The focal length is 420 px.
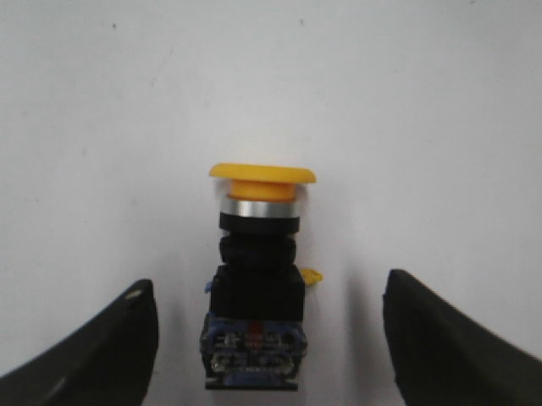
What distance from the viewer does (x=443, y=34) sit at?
0.588ft

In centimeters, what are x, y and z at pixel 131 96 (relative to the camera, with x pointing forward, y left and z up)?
(16.8, 5.5, 3.9)

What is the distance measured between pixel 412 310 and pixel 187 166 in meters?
0.107

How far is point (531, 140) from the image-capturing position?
184mm

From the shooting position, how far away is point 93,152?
0.550 ft

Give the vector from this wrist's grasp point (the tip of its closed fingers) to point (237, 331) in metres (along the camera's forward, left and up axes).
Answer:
(0.028, 0.014, -0.016)

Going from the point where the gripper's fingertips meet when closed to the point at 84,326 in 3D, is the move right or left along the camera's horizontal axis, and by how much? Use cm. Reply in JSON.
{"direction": "left", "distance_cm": 4.1}

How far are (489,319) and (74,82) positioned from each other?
7.92 inches

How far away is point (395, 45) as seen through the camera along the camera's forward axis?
6.99 inches

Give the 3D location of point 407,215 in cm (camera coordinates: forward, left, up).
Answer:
(18.0, -6.0, -1.0)

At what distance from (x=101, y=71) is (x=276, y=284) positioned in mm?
108

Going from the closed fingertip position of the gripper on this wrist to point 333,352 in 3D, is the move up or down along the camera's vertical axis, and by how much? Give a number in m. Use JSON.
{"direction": "down", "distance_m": 0.036}

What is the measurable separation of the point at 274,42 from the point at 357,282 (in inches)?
4.21

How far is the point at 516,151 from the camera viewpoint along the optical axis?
0.184 metres

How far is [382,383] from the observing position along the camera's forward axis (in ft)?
0.593

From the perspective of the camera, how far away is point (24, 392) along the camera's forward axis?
0.214 ft

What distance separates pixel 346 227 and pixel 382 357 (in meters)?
0.058

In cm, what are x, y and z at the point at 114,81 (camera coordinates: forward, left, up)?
(16.8, 6.1, 4.5)

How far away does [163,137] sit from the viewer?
170 millimetres

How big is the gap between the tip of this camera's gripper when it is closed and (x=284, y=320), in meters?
0.032

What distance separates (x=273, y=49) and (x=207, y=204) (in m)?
0.070

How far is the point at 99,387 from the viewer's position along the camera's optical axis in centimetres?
8.0
